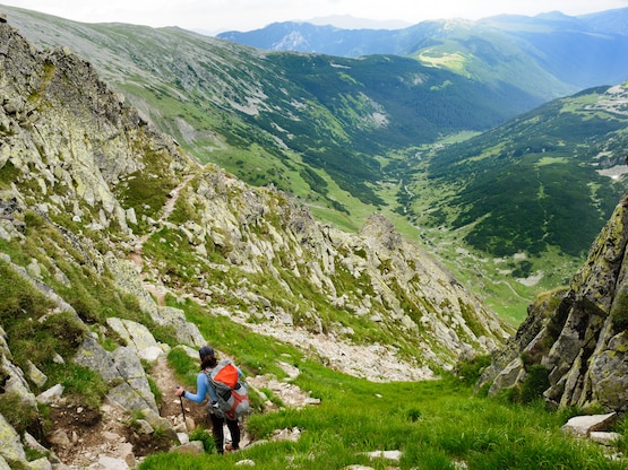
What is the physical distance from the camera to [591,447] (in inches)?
316

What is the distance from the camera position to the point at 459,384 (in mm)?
30717

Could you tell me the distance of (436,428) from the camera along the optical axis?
10963 millimetres

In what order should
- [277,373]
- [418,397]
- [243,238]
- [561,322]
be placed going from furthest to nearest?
1. [243,238]
2. [418,397]
3. [277,373]
4. [561,322]

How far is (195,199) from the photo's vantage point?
60596 millimetres

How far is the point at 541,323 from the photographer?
21.6 meters

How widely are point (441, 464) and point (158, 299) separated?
28048 millimetres

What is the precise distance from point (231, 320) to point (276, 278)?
22.5 metres

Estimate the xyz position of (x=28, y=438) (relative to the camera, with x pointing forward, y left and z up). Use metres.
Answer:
(10.32, 7.54, -5.40)

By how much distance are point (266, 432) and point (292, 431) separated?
0.86 meters

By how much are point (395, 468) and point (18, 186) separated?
136 ft

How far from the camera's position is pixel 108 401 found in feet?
43.7

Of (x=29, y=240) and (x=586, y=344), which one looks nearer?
(x=586, y=344)

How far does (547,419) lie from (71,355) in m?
15.6

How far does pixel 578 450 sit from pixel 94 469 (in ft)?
37.9

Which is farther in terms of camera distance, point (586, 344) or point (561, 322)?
point (561, 322)

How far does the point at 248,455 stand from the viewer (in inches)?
411

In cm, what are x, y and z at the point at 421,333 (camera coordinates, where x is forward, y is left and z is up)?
(7938, -2096, -1942)

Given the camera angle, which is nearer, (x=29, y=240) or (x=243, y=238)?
(x=29, y=240)

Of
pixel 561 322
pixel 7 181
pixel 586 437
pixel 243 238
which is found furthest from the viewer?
pixel 243 238

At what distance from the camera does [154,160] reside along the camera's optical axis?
221ft

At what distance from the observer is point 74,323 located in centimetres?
1470

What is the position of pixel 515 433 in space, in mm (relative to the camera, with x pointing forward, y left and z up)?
(9640, -4740, -4689)
